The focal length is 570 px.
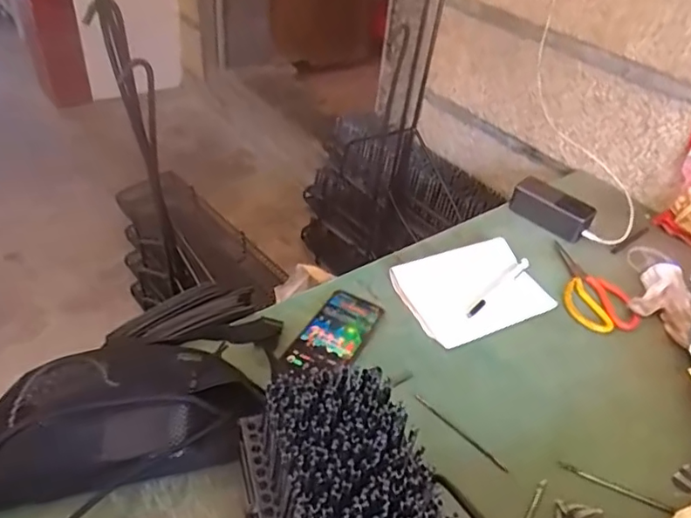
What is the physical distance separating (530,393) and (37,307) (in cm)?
146.4

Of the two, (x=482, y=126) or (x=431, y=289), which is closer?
(x=431, y=289)

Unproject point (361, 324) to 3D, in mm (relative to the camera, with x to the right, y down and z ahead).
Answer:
(21, 83, 716)

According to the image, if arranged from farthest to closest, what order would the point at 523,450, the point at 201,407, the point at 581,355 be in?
the point at 581,355 → the point at 523,450 → the point at 201,407

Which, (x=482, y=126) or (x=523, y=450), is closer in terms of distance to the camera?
(x=523, y=450)

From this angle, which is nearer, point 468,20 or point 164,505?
point 164,505

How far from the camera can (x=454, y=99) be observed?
132.3 cm

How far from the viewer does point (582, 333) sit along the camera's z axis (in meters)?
0.77

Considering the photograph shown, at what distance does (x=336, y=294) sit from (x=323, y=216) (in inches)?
36.49

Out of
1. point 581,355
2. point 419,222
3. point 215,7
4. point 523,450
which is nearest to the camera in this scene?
point 523,450

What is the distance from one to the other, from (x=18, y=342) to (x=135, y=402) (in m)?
1.30

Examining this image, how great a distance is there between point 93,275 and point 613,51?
53.80 inches

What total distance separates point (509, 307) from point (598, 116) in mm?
516

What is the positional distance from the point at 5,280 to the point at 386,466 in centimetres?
162.3

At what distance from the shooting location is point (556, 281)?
83.3cm

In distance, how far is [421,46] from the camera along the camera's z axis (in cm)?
122.6

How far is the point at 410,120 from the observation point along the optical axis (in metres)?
1.30

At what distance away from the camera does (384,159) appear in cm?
138.4

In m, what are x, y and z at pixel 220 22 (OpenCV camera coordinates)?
(-0.576, -1.094, 2.638)

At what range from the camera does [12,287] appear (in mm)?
1670

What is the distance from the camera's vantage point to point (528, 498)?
570mm

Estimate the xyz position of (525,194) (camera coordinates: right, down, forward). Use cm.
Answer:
(30.4, -10.8, 94.7)

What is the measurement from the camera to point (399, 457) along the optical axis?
0.42 metres
